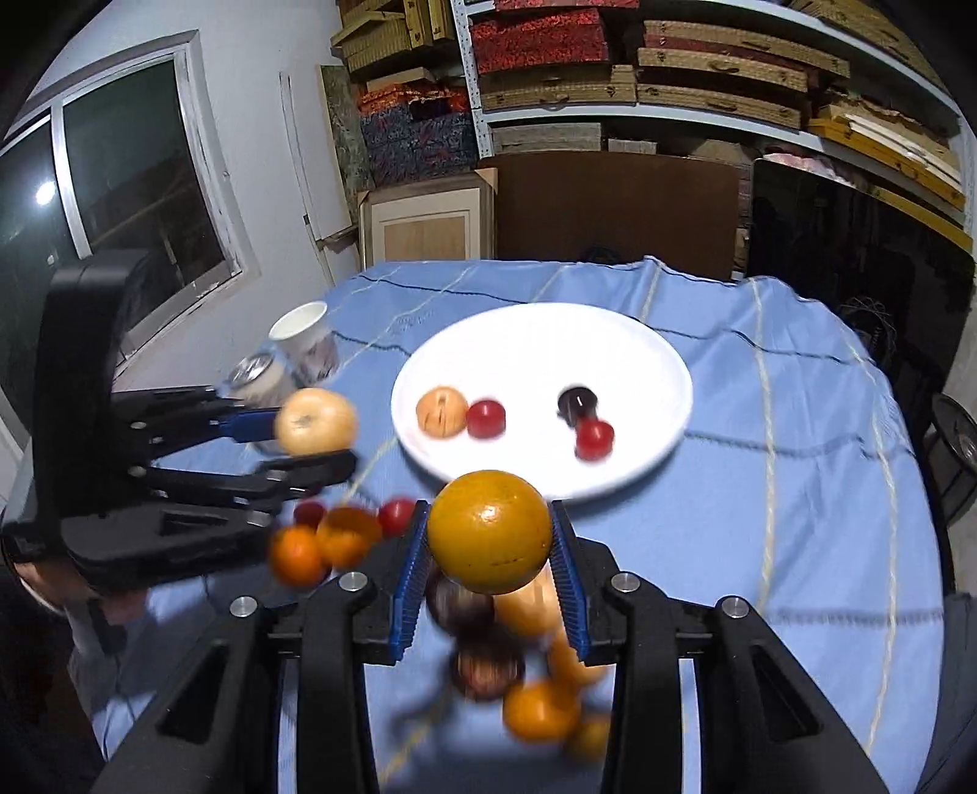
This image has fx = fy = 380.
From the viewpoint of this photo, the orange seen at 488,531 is 97 mm away.
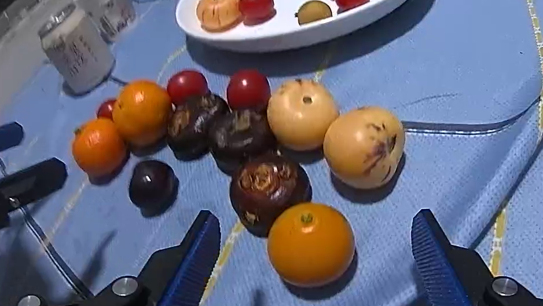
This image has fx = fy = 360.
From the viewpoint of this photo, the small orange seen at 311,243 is 134 mm away.
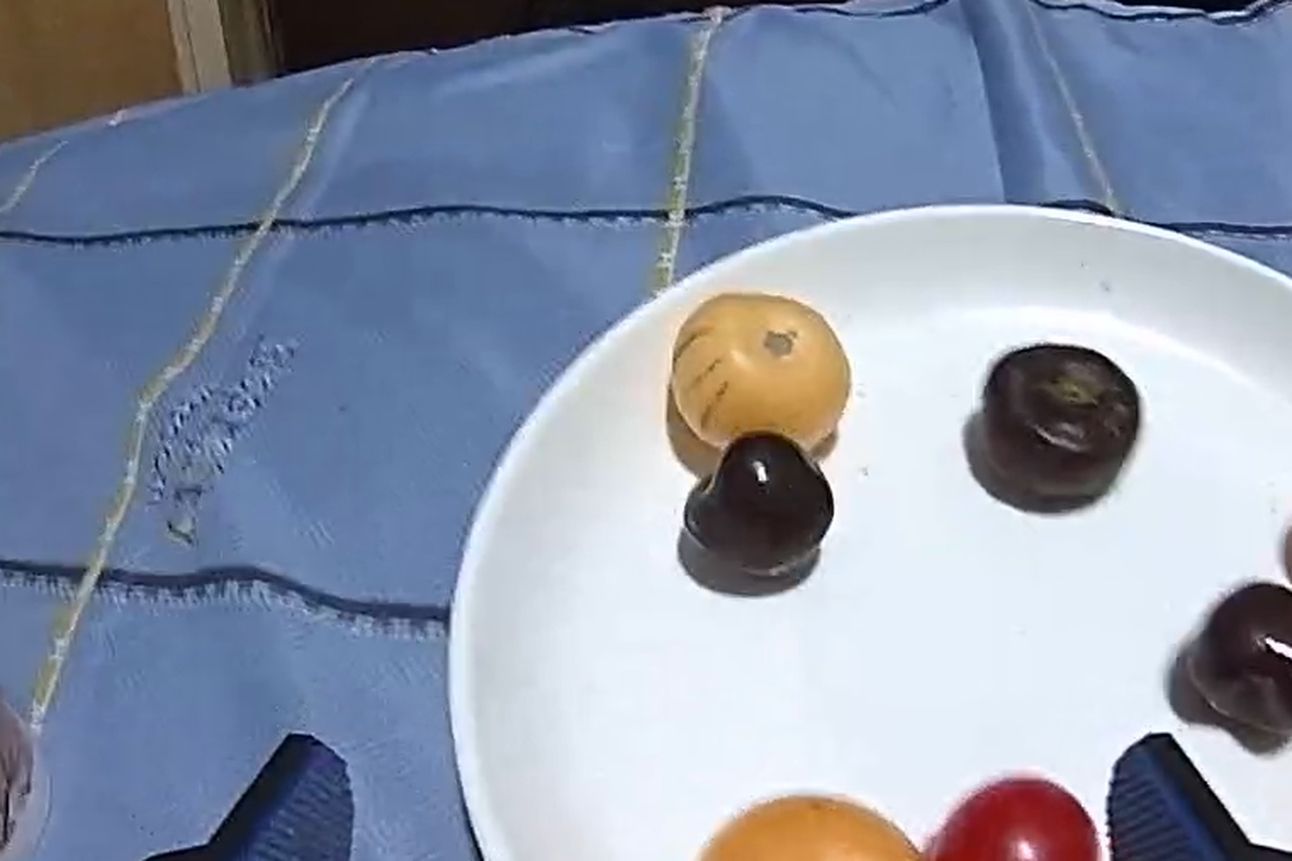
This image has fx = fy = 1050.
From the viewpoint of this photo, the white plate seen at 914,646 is 226 mm away.
